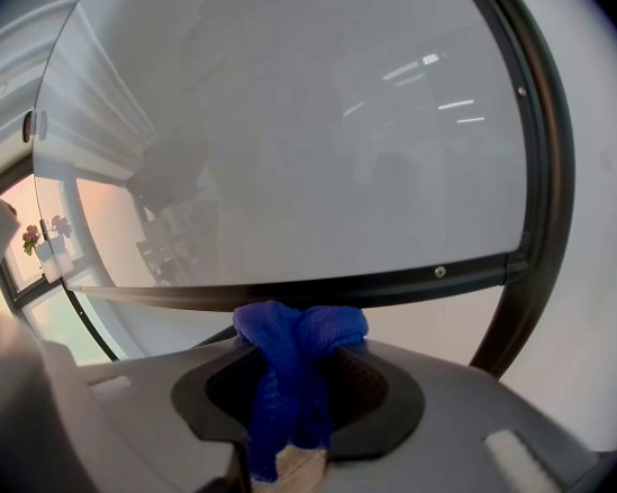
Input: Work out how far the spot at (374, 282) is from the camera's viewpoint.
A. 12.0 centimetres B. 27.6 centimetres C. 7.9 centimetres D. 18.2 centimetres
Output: C
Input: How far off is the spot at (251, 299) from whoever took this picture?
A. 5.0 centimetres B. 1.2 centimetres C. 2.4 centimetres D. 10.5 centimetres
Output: D
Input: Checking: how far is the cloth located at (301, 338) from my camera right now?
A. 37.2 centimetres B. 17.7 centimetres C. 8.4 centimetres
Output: C
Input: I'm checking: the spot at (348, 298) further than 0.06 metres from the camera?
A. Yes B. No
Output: A
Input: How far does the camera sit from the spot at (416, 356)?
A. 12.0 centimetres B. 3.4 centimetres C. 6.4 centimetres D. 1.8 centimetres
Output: C
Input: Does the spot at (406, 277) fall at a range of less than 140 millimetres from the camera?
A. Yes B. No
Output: A
